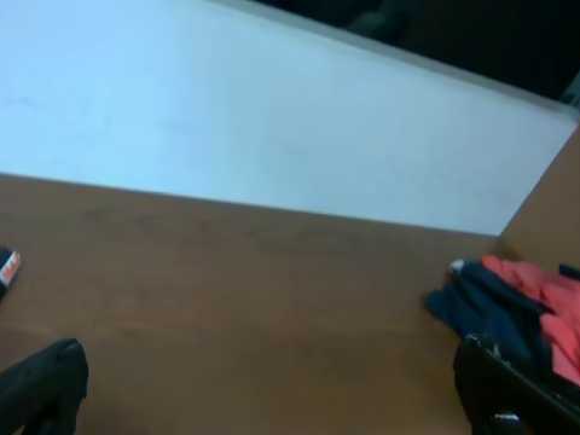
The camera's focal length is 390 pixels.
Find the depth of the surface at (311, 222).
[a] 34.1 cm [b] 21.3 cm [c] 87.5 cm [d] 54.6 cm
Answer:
c
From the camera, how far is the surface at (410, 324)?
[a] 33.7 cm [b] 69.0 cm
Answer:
b
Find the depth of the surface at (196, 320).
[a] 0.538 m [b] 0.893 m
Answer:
a
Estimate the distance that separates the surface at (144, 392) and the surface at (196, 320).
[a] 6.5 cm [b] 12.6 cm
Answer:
b
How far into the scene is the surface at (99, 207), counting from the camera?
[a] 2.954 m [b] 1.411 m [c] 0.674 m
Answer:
c
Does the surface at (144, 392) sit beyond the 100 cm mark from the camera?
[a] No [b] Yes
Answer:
a
